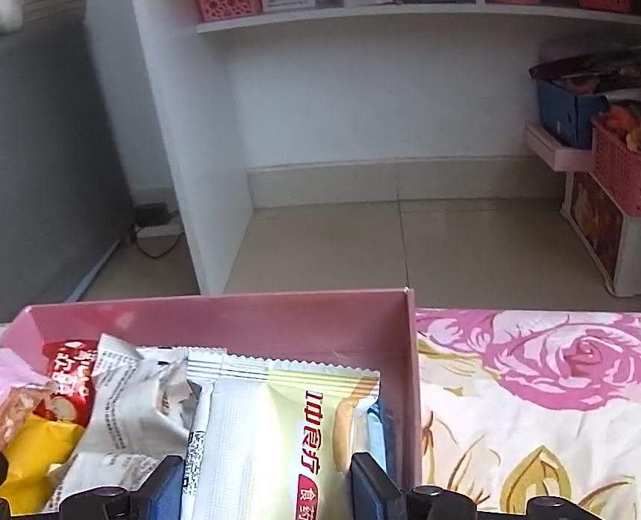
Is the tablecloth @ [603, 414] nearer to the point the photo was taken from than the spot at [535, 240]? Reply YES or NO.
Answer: YES
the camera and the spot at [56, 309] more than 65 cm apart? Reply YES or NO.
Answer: NO
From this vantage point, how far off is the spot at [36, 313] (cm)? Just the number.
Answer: 33.4
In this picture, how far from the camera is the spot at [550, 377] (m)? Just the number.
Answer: 0.295
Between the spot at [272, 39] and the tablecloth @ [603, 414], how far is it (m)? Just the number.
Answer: 0.990
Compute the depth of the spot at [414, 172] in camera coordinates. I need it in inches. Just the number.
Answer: 47.1
